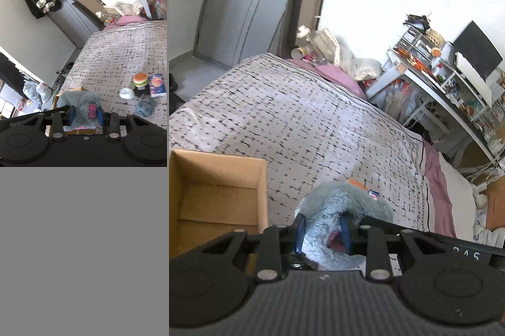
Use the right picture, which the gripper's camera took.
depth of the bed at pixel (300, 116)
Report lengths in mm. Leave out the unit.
519
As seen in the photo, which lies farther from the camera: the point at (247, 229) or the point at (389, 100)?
point at (389, 100)
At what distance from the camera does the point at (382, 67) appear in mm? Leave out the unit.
993
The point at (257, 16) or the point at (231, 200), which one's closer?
point at (231, 200)
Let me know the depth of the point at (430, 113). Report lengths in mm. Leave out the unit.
1051
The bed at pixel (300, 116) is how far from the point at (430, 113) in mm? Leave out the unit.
882
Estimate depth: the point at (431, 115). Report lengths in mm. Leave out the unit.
1055
